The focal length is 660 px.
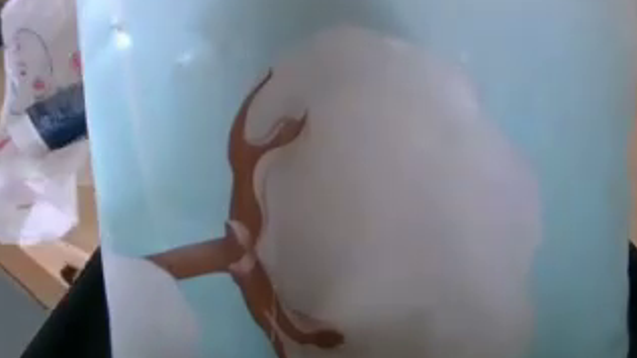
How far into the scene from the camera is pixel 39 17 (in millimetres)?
722

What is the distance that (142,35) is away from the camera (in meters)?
0.081

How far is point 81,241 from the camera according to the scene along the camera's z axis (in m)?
0.568

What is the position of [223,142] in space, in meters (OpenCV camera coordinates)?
(-0.012, -0.004, 0.080)

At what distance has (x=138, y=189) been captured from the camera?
82 millimetres

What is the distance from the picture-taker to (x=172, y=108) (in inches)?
3.18

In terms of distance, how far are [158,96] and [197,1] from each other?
0.012 m

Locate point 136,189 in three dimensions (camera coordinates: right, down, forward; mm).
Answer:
(-23, 1, 82)

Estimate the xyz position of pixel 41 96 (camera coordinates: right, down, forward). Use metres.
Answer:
(-0.319, -0.094, 0.755)

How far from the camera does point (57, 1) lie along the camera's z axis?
0.720m

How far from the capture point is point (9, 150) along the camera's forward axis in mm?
722

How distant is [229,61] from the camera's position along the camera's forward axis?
0.261 feet

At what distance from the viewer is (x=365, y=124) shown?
7.9 centimetres
